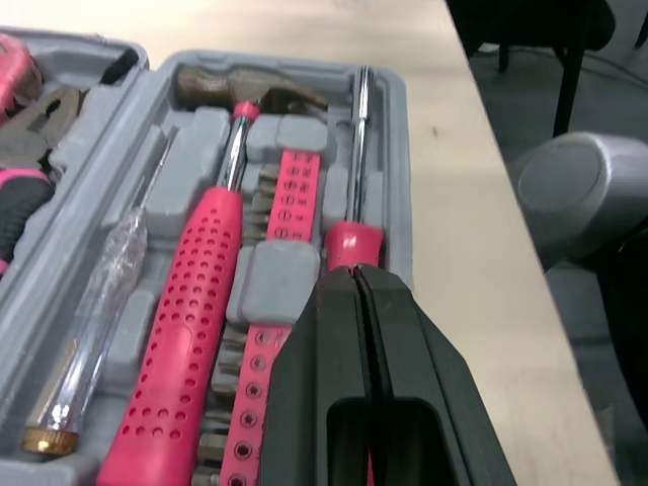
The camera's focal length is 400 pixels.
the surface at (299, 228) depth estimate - 6 in
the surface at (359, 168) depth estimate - 6 in
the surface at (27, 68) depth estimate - 8 in
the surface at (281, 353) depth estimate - 3 in
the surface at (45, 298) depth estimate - 5 in
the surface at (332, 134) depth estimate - 7 in
